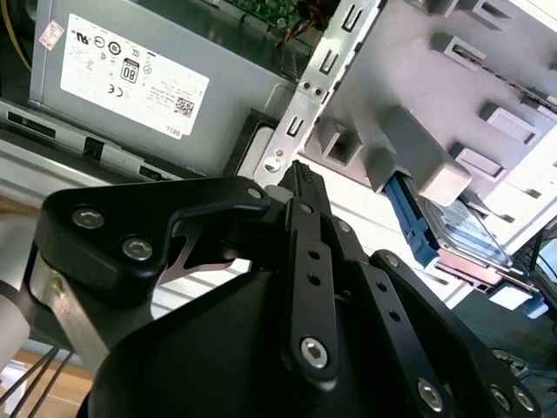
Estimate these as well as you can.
the surface at (101, 333) depth (from camera) = 67 mm.
the surface at (145, 94) depth (from camera) = 197 mm.
the surface at (250, 356) depth (from camera) = 66 mm.
